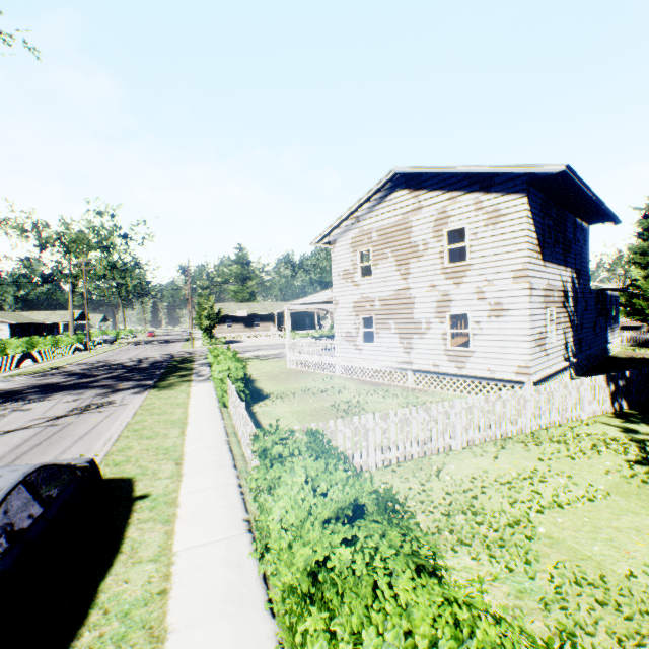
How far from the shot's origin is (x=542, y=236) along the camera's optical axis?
41.3ft

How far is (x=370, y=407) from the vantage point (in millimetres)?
12375

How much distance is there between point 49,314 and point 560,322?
80921 mm

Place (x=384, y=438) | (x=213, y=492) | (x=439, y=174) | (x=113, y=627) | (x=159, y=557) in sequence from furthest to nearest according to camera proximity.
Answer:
(x=439, y=174) → (x=384, y=438) → (x=213, y=492) → (x=159, y=557) → (x=113, y=627)

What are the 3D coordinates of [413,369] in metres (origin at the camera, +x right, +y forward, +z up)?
(4.19, 15.33, -2.13)

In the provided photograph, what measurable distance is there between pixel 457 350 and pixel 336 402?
5.52m

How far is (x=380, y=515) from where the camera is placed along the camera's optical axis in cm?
311

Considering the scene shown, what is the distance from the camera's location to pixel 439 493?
6.32 m

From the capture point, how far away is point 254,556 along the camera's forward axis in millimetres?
4562

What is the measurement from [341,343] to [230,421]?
29.8ft

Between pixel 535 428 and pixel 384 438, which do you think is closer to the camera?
pixel 384 438

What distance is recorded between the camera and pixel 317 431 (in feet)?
16.2

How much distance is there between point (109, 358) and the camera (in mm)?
34344

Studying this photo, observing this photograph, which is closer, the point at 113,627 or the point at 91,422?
the point at 113,627

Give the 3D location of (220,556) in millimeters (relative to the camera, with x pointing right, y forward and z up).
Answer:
(-1519, 4742, -3386)

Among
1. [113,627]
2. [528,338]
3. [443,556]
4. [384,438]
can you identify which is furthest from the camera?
[528,338]

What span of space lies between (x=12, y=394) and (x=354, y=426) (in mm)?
20099

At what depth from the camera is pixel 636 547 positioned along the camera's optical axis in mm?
4719

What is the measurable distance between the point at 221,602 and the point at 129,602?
1.15 m

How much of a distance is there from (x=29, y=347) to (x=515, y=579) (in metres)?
56.3

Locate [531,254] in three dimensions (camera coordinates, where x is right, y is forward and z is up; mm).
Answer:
(7534, 11789, 2560)

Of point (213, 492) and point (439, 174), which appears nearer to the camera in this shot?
point (213, 492)

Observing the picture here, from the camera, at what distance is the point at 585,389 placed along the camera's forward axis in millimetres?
10000
